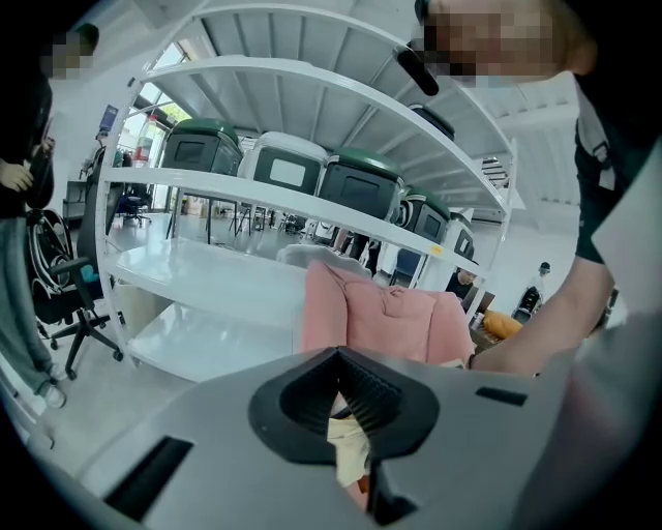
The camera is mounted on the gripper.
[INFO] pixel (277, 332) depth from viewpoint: 55 centimetres
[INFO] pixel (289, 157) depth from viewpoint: 49 centimetres
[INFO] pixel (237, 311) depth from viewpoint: 57 centimetres
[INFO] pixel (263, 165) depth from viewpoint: 46 centimetres
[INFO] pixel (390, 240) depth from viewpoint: 50 centimetres
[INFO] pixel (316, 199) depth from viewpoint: 40 centimetres
